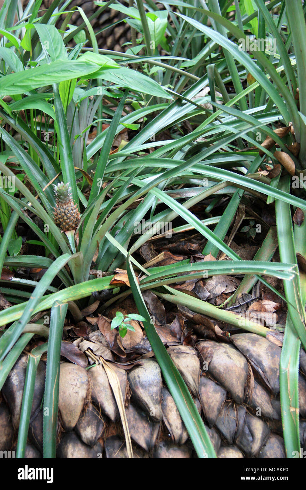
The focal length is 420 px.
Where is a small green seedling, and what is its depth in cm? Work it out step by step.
Location: (123, 323)
Opposite edges: (110, 327), (143, 316)
Span in the image = sqrt((143 - 110)**2 + (327 - 316)**2) = 35 px
Real span ~ 8.0 cm
Depth = focal length * real span / span in the image = 420 * 8.0 / 35 = 96.0 cm
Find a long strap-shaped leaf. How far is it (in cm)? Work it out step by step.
Location: (174, 379)
Opposite edges: (128, 258), (207, 457)
Span in the image = sqrt((207 - 128)**2 + (457 - 258)**2) = 214 px
Real span ~ 46.5 cm
Depth = focal length * real span / span in the image = 420 * 46.5 / 214 = 91.3 cm
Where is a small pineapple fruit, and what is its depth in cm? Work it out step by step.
Location: (65, 208)
Opposite edges: (60, 182), (69, 229)
Span in the image = sqrt((69 - 60)**2 + (229 - 182)**2) = 48 px
Real span ~ 11.6 cm
Depth = focal length * real span / span in the image = 420 * 11.6 / 48 = 101.5 cm
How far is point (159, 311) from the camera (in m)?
1.14
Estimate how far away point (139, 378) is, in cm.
96.3
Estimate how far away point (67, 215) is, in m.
1.02
